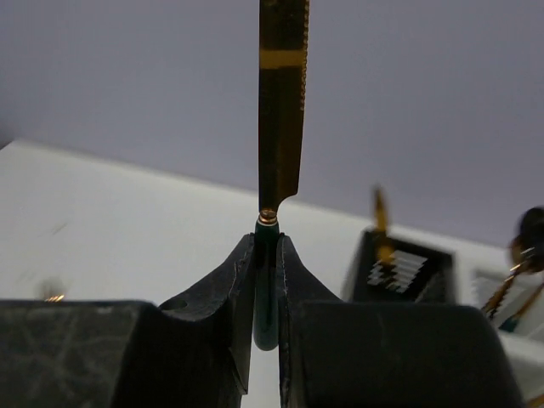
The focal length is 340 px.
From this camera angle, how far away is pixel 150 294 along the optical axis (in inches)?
18.07

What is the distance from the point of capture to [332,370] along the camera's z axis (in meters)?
0.030

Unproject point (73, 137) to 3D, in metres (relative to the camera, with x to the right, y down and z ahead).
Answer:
(-0.409, -0.129, 0.660)

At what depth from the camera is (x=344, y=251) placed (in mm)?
526

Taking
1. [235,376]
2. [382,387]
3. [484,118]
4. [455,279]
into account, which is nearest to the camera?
[382,387]

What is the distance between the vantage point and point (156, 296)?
0.457 meters

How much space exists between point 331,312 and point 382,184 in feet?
1.742

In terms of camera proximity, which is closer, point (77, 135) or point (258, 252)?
point (258, 252)

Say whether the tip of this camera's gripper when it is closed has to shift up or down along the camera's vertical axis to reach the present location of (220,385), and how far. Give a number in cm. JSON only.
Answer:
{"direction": "down", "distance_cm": 2.1}

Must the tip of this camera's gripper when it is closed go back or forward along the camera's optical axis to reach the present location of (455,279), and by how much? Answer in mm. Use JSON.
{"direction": "forward", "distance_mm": 211}

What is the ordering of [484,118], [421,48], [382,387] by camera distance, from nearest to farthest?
[382,387], [421,48], [484,118]

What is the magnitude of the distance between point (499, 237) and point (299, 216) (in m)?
0.333

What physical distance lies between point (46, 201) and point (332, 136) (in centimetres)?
49.3

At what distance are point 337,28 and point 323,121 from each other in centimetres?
12.8

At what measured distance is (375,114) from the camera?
0.461m

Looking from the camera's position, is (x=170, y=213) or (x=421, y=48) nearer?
(x=421, y=48)

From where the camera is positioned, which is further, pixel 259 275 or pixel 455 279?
pixel 455 279

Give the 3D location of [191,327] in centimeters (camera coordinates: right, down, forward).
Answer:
(-1.2, 1.7, 4.6)

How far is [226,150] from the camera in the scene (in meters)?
0.578

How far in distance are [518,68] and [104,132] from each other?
651 millimetres

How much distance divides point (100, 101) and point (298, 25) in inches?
23.01

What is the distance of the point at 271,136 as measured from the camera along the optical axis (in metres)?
0.118

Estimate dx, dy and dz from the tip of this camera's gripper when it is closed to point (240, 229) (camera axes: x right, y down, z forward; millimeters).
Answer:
(-56, 25, 397)

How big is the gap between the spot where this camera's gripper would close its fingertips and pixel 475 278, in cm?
31.8

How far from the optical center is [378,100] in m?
0.446

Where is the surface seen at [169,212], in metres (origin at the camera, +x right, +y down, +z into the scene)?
(-0.184, 0.017, 0.564)

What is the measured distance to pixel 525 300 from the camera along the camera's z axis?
38.3 cm
